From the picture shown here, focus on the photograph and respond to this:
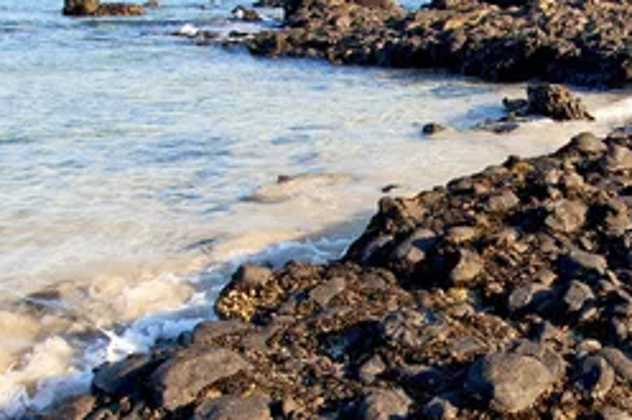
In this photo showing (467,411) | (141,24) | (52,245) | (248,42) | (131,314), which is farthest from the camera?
(141,24)

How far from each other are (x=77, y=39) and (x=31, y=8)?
26.0m

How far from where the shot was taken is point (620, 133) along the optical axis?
10.0m

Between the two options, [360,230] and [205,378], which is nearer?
[205,378]

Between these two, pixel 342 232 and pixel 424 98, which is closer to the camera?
pixel 342 232

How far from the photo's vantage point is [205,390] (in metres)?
4.03

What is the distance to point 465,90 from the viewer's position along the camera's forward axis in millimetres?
17326

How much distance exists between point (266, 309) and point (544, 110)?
360 inches

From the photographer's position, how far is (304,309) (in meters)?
4.90

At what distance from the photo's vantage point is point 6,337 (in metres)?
5.38

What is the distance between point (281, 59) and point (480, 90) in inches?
367

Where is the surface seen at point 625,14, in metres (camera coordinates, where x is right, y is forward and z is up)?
(10.41, 25.46, 6.68)

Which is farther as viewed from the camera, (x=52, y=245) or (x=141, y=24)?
(x=141, y=24)

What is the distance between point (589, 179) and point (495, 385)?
12.8ft

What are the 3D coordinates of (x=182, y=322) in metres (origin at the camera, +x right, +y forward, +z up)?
(-0.86, 5.39, -0.76)

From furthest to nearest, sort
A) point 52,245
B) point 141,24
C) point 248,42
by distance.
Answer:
point 141,24 → point 248,42 → point 52,245

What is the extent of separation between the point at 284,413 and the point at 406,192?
4930 millimetres

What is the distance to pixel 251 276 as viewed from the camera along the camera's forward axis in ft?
17.7

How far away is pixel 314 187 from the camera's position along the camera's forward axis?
28.9 feet

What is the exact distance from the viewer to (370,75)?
20867mm

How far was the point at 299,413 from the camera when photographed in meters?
3.77

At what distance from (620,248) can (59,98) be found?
13355 millimetres

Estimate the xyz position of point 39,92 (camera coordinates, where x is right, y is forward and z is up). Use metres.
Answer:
(-5.18, 17.21, 2.16)
